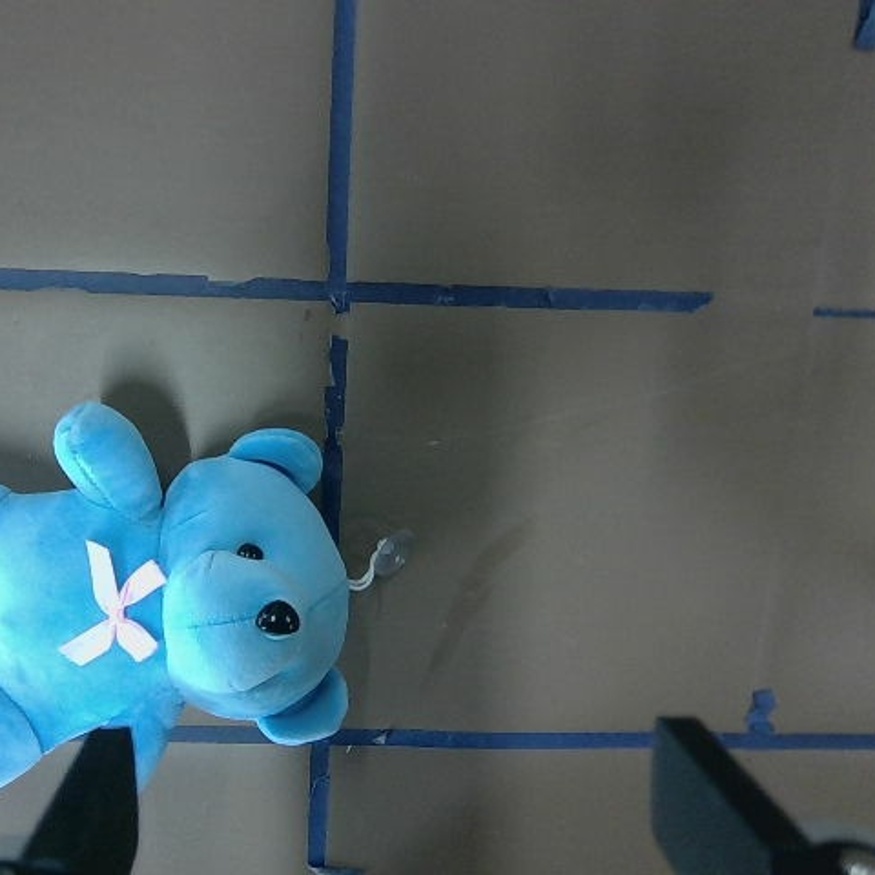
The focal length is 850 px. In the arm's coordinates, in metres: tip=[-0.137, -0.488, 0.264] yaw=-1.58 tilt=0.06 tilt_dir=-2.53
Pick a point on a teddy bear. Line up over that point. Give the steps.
Teddy bear: pixel (115, 611)
Where the gripper would land: (332, 469)
Gap right in the picture ~ -0.100 m
Gap up in the picture ~ -0.052 m
Picture right, in the arm's axes = (cos(yaw), sin(yaw)) = (cos(-1.58), sin(-1.58)) = (-0.009, -1.000)
Picture up, in the arm's axes = (-sin(yaw), cos(yaw)) = (1.000, -0.009)
Move = gap right * picture right + gap up * picture up = -0.100 * (-0.009, -1.000) + (-0.052) * (1.000, -0.009) = (-0.051, 0.100) m
New position = tip + move = (-0.137, -0.488) + (-0.051, 0.100) = (-0.188, -0.388) m
Length of the move = sqrt((-0.051)**2 + 0.100**2) = 0.112 m
Lined up before moving (within 0.02 m)? 0.112 >= 0.02, so no
